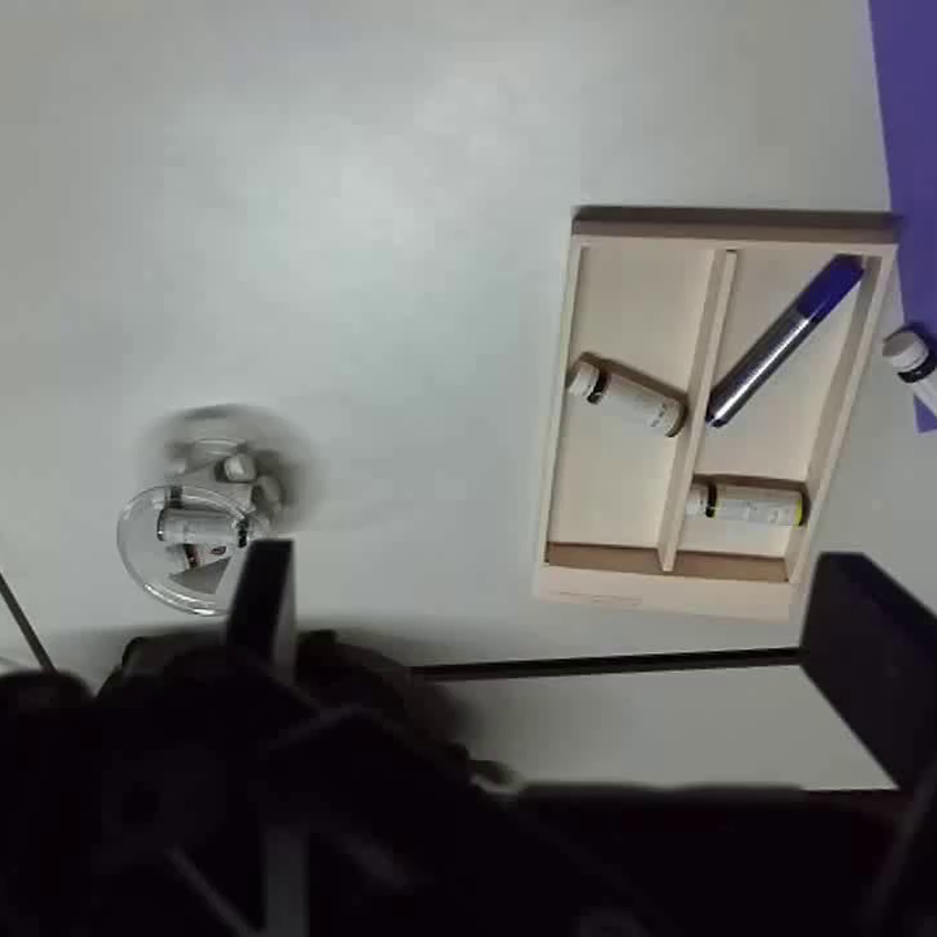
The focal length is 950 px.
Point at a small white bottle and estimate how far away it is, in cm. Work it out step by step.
Location: (728, 502)
Edge pixels: (688, 497), (804, 509)
Size in pixels = √((804 - 688)² + (509 - 497)²) = 117 px
Real size ≈ 7.6 cm
Depth = focal length · real size / size in pixels = 950 · 7.6 / 117 = 61.7 cm
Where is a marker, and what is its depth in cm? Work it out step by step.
Location: (837, 277)
Edge pixels: (707, 419), (858, 257)
Size in pixels = √((858 - 707)² + (419 - 257)²) = 221 px
Real size ≈ 12.9 cm
Depth = focal length · real size / size in pixels = 950 · 12.9 / 221 = 55.5 cm
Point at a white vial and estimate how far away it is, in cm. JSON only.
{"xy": [936, 381], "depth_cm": 57.7}
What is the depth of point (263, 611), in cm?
13.1
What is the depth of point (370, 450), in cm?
70.3
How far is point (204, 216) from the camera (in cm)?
61.9
